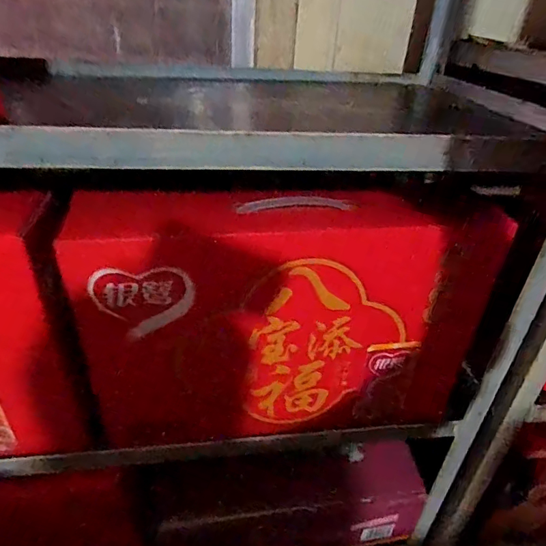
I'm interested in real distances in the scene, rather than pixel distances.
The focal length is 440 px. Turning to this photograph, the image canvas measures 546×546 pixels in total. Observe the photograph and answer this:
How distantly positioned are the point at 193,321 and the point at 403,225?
0.214 metres

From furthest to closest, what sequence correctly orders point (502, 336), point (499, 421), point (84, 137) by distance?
1. point (499, 421)
2. point (502, 336)
3. point (84, 137)

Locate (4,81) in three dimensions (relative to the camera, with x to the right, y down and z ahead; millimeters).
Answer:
(-340, -238, 584)

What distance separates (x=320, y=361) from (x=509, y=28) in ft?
2.009

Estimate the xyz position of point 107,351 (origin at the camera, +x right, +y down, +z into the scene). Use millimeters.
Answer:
(-155, 75, 404)

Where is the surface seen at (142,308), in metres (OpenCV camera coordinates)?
(-0.113, 0.033, 0.377)

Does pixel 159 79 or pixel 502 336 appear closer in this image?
pixel 502 336

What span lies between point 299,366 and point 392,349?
3.99 inches

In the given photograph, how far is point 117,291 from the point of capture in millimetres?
367

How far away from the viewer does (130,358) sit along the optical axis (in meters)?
0.410

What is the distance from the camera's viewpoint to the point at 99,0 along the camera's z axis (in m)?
0.606

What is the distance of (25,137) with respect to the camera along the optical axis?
299 millimetres

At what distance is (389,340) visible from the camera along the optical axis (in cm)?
45.1

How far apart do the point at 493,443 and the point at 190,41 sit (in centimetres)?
68.0

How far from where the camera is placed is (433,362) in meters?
0.483

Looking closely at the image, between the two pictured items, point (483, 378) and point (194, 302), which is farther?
point (483, 378)

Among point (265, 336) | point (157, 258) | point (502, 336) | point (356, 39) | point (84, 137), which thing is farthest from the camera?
point (356, 39)

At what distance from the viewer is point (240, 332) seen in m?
0.415

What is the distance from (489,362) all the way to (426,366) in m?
0.066

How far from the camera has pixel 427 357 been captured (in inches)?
19.04

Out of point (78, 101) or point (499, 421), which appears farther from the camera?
point (78, 101)

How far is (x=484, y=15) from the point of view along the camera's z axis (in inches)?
26.91

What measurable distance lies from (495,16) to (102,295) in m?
0.693
